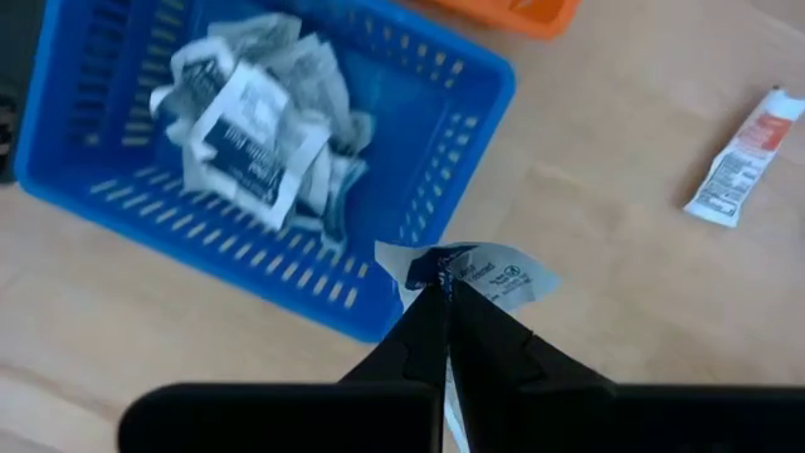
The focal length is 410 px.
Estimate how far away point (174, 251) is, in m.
0.154
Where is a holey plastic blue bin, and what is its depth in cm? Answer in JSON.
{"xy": [98, 161], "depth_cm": 17.1}
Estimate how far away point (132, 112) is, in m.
0.177
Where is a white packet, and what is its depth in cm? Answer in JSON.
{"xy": [738, 165], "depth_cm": 18.7}
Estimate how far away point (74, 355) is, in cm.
23.7
